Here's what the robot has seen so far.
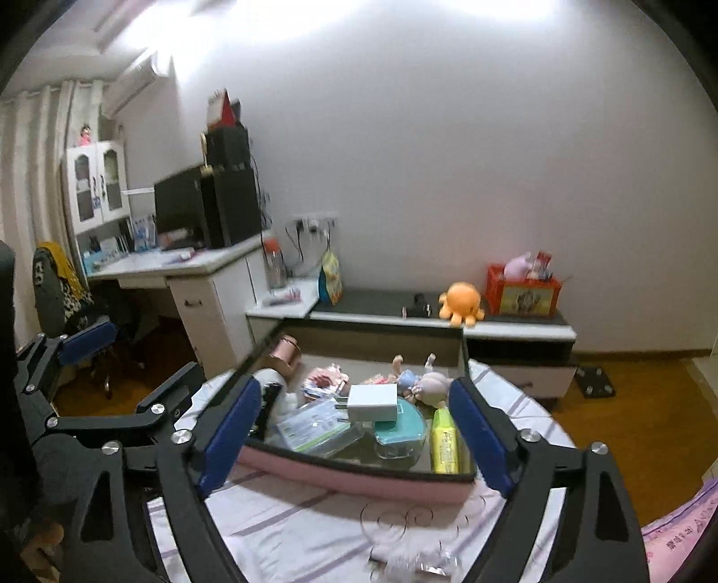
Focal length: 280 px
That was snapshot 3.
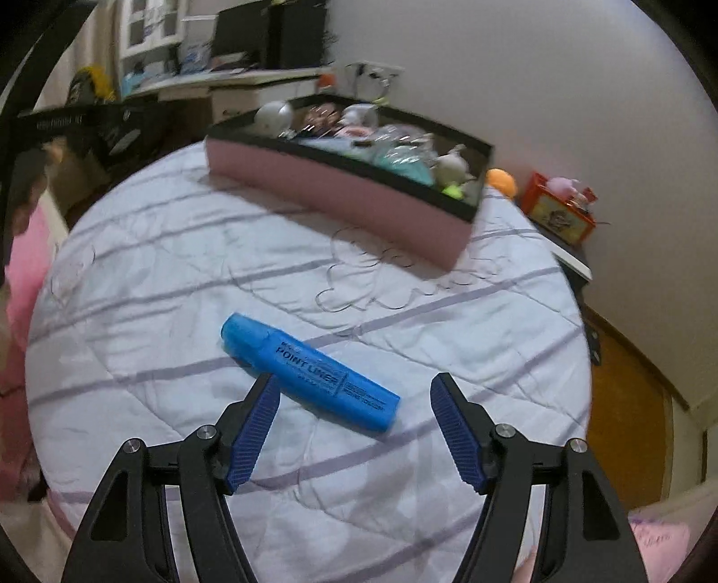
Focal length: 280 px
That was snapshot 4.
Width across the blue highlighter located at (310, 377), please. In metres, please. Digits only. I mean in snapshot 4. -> 0.026
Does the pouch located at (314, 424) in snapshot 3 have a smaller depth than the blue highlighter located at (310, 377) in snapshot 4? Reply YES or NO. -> NO
